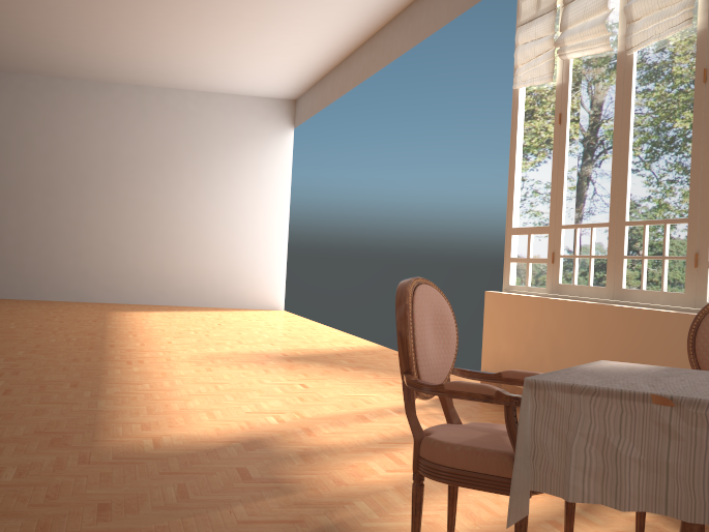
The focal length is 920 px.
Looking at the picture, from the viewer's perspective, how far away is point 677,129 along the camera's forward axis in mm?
5225

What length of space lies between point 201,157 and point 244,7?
6138mm

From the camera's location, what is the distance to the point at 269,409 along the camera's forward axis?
5904mm

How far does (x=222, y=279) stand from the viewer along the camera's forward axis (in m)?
17.1

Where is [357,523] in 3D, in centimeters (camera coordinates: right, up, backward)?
(1, -96, -344)

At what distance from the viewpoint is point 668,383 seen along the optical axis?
2.60 m

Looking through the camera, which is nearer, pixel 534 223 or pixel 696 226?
pixel 696 226

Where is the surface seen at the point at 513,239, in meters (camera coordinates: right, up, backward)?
(1.26, 0.21, -7.29)

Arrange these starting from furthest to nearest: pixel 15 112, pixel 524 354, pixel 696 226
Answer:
pixel 15 112, pixel 524 354, pixel 696 226

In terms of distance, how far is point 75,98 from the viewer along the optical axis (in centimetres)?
1634

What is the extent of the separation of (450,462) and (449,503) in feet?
1.54

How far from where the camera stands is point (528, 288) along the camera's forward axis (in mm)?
6970

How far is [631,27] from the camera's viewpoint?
5647mm

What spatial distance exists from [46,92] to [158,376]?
10.6 m

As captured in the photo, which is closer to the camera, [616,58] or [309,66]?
[616,58]

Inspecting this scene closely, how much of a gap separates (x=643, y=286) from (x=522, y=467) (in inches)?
127

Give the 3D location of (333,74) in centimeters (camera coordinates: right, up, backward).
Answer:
(-33, 300, -1429)

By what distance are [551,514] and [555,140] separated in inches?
140

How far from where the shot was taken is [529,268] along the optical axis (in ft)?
22.9

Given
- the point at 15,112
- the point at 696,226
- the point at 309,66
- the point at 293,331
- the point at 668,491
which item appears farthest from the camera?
the point at 15,112

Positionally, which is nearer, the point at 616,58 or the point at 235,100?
the point at 616,58

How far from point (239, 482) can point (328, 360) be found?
5.07 m

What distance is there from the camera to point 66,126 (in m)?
16.3
